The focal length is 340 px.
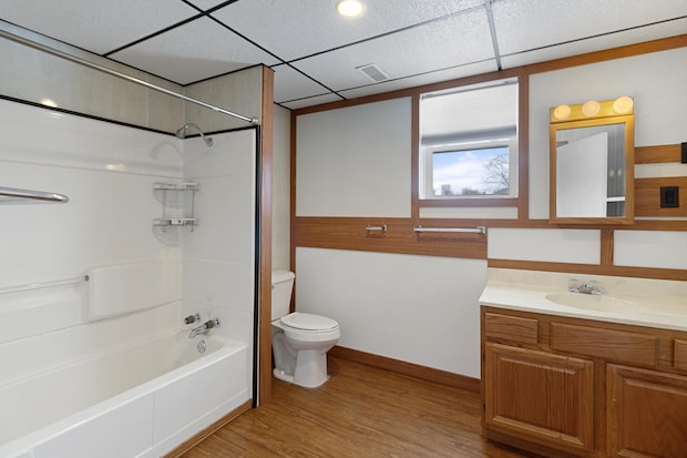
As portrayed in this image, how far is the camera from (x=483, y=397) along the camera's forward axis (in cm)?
195

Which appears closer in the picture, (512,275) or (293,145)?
(512,275)

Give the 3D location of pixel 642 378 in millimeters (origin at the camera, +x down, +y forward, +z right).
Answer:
(699, 1586, 1396)

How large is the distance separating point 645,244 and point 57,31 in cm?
356

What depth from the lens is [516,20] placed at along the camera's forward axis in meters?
1.75

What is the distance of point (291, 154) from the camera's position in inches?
131

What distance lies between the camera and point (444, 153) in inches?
105

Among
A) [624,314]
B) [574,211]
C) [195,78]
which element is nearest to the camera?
[624,314]

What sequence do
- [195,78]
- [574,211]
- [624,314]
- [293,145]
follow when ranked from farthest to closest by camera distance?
[293,145] > [195,78] > [574,211] > [624,314]

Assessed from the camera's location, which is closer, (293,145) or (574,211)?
(574,211)

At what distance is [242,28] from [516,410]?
8.36 feet

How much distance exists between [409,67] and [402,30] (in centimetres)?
47

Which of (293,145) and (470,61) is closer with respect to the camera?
(470,61)

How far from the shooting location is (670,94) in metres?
1.94

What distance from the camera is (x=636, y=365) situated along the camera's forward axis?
62.9 inches

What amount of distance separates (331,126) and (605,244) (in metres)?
2.26

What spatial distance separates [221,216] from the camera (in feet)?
8.02

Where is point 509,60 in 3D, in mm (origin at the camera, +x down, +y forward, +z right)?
(-1100, 2209, 1081)

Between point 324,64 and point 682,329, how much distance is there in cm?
240

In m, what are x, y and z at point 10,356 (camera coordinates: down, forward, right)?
(0.66, 1.79, -1.73)

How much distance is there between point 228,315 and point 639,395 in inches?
92.5

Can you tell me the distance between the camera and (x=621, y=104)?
1.98 metres

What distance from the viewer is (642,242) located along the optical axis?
200 cm
